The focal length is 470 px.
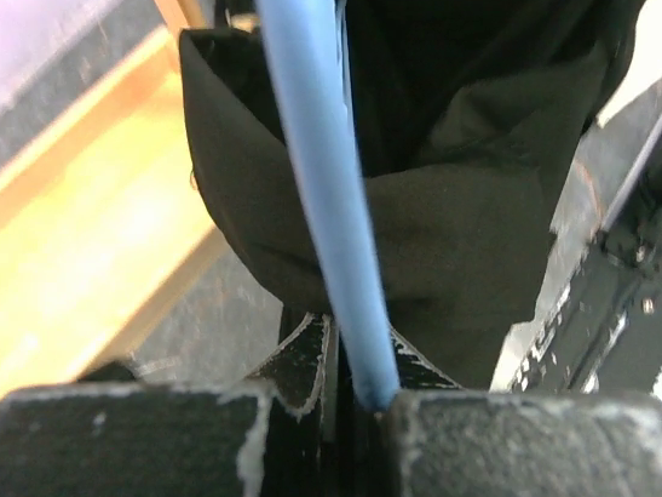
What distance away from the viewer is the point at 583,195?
19.88 inches

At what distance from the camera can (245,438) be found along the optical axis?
33 millimetres

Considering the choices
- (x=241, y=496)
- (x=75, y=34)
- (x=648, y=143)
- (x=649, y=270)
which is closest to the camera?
(x=241, y=496)

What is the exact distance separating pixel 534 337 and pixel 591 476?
47.9 centimetres

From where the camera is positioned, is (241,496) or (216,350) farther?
(216,350)

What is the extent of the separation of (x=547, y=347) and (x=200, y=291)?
364 millimetres

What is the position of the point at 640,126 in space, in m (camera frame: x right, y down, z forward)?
(0.361, -0.142, 0.524)

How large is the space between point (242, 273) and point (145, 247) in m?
0.115

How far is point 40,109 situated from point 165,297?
13.16 inches

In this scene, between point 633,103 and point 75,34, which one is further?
point 75,34

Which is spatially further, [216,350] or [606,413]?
[216,350]

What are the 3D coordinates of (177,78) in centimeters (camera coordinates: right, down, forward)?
(-19.7, -21.9, 60.8)

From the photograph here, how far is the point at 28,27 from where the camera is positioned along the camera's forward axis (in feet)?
1.990

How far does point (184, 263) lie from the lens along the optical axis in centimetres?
48.8

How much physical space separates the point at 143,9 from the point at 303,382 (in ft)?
2.401

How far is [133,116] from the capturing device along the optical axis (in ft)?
1.955

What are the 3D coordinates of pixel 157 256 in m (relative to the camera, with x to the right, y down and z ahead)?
(-0.191, 0.008, 0.532)

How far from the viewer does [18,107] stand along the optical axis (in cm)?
62.7

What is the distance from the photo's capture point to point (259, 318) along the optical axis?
502 mm

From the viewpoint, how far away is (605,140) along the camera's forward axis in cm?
52.3

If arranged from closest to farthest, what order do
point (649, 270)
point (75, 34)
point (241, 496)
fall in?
1. point (241, 496)
2. point (649, 270)
3. point (75, 34)

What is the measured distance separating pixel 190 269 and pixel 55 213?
19.6 centimetres

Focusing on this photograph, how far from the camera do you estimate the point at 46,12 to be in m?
0.615
